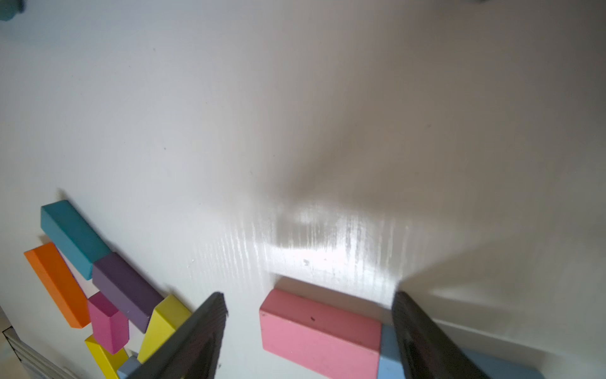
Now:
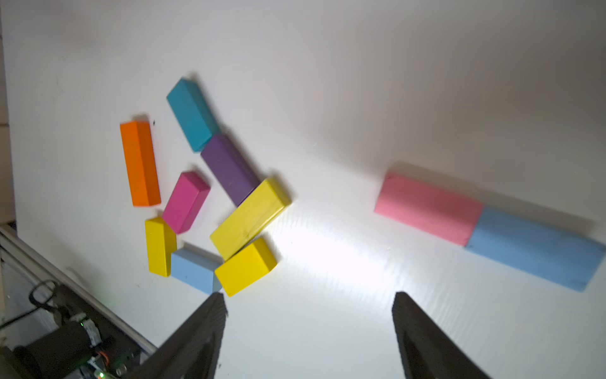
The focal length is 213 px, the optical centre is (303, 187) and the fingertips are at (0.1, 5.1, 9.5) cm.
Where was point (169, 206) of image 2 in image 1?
[95, 330]
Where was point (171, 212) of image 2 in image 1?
[98, 335]
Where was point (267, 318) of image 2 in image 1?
out of view
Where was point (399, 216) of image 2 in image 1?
[294, 357]
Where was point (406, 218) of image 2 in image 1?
[304, 360]
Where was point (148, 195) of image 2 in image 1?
[76, 318]
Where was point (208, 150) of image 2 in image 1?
[96, 278]
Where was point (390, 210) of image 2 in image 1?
[281, 349]
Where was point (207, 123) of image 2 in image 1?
[84, 251]
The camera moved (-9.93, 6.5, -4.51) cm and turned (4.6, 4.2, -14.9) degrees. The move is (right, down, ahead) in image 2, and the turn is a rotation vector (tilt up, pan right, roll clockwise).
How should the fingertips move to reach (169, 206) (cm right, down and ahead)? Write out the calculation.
In image 1: (95, 330)
Lens distortion: small
Corrected for the turn = (95, 330) rotated by (-4.6, -4.2, 14.9) degrees = (12, 300)
Disparity in x = 12 - 169 = -157 px
Pixels from centre = 12 - 303 = -291 px
Depth = (focal length · move right - pixels from centre · move ahead) / disparity = (213 · (-9.93) - (-291) · (-4.51)) / (-157) = (-2115.09 - 1312.41) / (-157) = -3427.5 / (-157) = 21.8 cm
Right of the camera = (x - centre x) · depth / focal length = (169 - 303) · 21.8 / 213 = -13.7 cm
Down from the camera = (y - centre y) · depth / focal length = (206 - 187) · 21.8 / 213 = 1.9 cm
From the fingertips = (right, down, depth) - fingertips = (-13.7, 1.9, 21.8) - (0.1, 5.1, 9.5) = (-13.8, -3.2, 12.3) cm
If I closed now, would that point be between the fingertips? no
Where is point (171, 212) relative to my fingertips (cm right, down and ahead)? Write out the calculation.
In image 1: (98, 335)
Lens distortion: small
Corrected for the turn = (98, 335) rotated by (-4.6, -4.2, 14.9) degrees = (13, 306)
Disparity in x = 13 - 171 = -158 px
Pixels from centre = 13 - 303 = -290 px
Depth = (focal length · move right - pixels from centre · move ahead) / disparity = (213 · (-9.93) - (-290) · (-4.51)) / (-158) = (-2115.09 - 1307.9) / (-158) = -3422.99 / (-158) = 21.7 cm
Right of the camera ≈ -13.5 cm
Down from the camera ≈ 2.3 cm
From the fingertips = (right, down, depth) - fingertips = (-13.5, 2.3, 21.7) - (0.1, 5.1, 9.5) = (-13.6, -2.8, 12.2) cm
If I closed now, would that point be between the fingertips? no
